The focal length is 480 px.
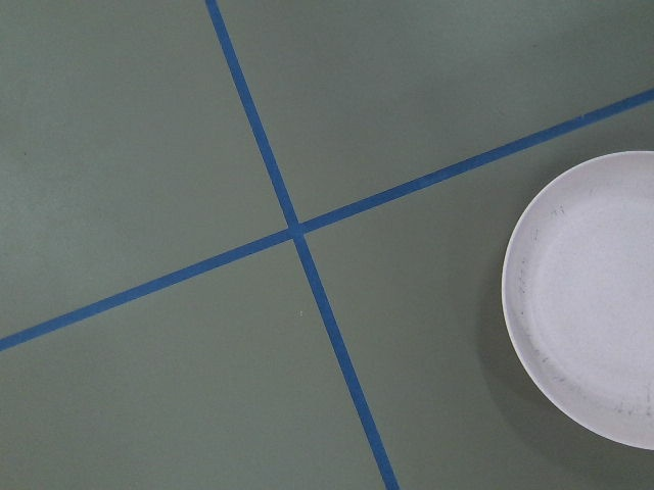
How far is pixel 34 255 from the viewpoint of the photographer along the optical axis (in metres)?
0.415

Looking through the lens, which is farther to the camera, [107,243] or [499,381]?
[107,243]

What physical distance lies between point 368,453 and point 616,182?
0.299 metres

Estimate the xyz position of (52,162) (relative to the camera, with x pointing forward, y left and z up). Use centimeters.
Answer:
(42.6, 24.7, 7.6)

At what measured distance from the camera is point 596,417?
1.191 ft

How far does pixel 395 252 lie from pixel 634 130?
9.17 inches

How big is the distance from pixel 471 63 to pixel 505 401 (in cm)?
29.0

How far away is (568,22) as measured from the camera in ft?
1.383

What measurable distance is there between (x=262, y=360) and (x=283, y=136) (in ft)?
0.638

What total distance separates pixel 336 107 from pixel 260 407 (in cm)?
26.5

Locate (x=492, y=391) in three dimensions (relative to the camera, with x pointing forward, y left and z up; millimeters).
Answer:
(383, -133, -116)

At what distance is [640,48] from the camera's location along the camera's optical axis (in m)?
0.416

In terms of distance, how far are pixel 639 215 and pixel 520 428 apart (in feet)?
0.660

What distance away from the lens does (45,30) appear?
17.49 inches

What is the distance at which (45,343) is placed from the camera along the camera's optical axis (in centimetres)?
40.4

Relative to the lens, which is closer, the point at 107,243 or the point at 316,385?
the point at 316,385

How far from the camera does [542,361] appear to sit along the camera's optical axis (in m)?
0.375

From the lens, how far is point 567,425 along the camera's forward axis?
0.378 m

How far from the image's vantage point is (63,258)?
1.356 ft

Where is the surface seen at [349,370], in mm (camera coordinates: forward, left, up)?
(389, -18, -100)
